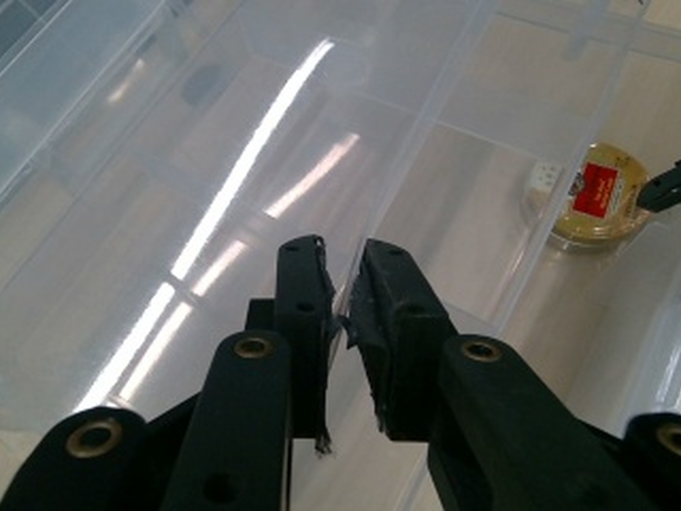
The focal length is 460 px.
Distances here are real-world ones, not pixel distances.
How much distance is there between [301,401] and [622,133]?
353mm

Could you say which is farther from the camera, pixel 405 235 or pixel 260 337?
pixel 405 235

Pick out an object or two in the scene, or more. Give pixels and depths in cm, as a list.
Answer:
- red label (599,194): 29.6 cm
- small white cube (545,179): 33.3 cm

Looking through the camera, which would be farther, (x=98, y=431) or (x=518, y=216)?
(x=518, y=216)

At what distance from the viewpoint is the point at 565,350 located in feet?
0.94

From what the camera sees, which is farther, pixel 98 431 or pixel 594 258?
pixel 594 258

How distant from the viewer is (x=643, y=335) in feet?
0.94

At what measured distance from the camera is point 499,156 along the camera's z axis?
344 millimetres

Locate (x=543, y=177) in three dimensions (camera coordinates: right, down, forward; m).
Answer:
(0.141, -0.054, 0.334)

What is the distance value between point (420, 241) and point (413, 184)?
46 mm

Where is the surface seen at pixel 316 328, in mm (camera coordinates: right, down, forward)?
(-4, 13, 81)

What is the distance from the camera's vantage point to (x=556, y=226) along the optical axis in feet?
1.01

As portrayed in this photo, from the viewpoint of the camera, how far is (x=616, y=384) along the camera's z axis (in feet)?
0.91

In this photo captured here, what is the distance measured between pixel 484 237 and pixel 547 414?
10.62 inches

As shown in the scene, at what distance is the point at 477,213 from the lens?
12.85 inches

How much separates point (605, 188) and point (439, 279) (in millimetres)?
114

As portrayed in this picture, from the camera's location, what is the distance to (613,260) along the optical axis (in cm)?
30.5

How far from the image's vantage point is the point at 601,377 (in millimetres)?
278
